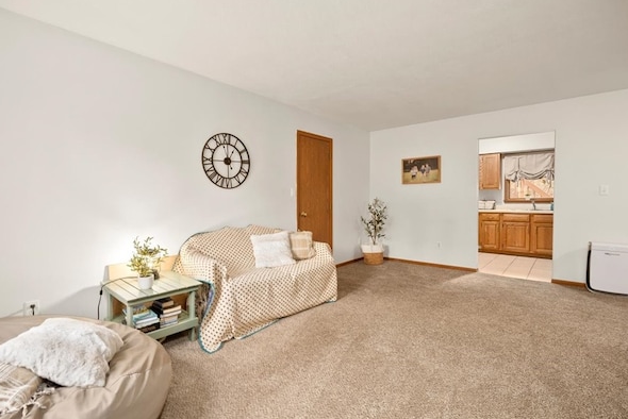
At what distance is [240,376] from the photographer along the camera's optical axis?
2073 mm

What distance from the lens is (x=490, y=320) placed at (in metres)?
3.01

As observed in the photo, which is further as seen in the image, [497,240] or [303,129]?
[497,240]

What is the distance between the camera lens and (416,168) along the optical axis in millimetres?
5524

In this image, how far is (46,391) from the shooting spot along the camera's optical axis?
1.39 meters

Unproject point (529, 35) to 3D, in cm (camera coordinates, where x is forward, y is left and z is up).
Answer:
(250, -170, 138)

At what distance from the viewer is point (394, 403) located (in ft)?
5.95

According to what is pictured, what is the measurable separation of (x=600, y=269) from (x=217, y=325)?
4.39 m

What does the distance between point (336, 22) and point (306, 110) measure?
227 cm

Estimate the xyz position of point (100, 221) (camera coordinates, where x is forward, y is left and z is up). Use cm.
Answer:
(258, 179, -10)

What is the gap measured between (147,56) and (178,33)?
2.05 ft

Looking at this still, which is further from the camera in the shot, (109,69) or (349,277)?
(349,277)

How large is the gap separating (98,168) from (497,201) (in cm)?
743

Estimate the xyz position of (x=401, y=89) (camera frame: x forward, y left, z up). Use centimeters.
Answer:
(372, -104, 142)

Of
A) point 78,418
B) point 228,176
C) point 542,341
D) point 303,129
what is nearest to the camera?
point 78,418

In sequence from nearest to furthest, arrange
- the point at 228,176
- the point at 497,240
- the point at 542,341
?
the point at 542,341 < the point at 228,176 < the point at 497,240

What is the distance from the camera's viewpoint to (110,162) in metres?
2.62

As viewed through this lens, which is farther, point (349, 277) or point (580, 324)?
point (349, 277)

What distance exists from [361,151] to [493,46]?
321 cm

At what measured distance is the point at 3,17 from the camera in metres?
2.11

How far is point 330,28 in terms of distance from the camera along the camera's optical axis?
2.36m

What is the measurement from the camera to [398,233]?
577cm

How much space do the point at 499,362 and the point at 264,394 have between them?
5.42 ft
